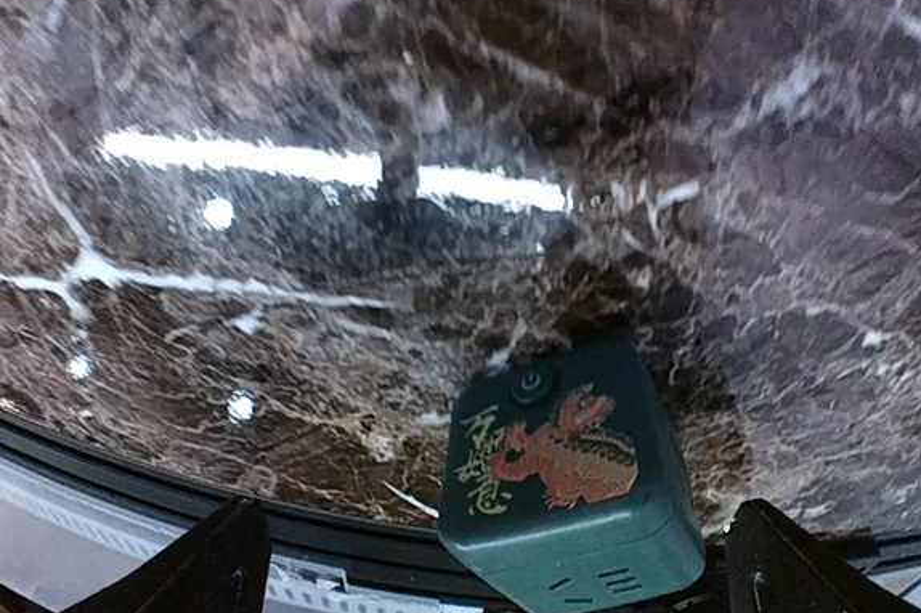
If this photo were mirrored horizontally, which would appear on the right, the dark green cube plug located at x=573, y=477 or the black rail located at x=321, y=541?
the black rail
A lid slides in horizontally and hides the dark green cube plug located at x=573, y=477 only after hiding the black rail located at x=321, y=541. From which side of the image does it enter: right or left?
left
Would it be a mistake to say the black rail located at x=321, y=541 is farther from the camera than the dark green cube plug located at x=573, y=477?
no
